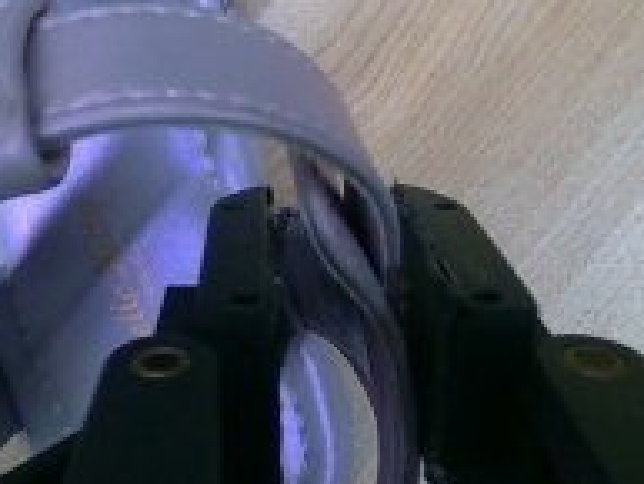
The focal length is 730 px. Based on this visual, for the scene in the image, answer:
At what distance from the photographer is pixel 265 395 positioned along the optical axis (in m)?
0.07

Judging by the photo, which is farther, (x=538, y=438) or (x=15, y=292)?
(x=15, y=292)

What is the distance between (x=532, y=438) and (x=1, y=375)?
8.2cm

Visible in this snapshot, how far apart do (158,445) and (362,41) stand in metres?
0.09

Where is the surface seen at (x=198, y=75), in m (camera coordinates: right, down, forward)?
(-0.011, -0.015, 0.063)

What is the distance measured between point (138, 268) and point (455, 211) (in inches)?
2.00

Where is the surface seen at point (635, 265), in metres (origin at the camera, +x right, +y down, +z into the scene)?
(0.059, 0.004, 0.143)

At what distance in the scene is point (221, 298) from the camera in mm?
76

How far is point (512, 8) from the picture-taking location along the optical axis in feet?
0.44

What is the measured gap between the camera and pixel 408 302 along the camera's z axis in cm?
9.1

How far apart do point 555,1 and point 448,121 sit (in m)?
0.03

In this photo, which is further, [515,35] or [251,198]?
[515,35]

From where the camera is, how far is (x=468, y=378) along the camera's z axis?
0.08 meters

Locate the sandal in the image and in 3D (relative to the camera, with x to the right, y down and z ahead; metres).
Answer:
(51, 108), at (-0.023, -0.011, 0.058)

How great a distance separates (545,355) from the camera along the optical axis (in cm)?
7.5

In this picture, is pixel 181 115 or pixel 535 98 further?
pixel 535 98

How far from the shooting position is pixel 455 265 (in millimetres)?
83

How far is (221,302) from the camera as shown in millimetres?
75
